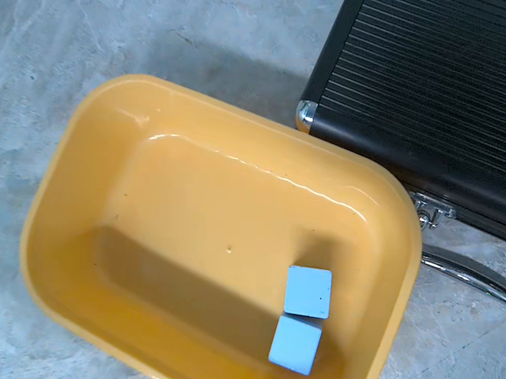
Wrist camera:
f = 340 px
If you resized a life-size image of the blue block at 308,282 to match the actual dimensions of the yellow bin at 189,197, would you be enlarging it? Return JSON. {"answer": "yes"}
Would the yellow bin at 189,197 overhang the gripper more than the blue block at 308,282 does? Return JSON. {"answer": "yes"}
